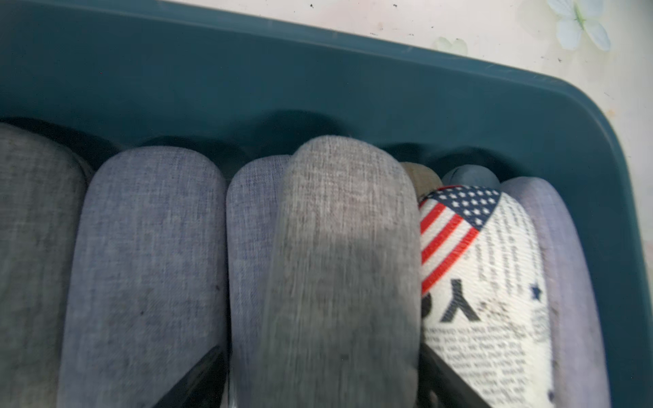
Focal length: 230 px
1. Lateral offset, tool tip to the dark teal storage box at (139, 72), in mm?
69 left
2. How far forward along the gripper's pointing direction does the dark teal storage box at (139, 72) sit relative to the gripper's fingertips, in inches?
1.5
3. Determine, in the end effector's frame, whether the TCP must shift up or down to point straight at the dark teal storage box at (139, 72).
up
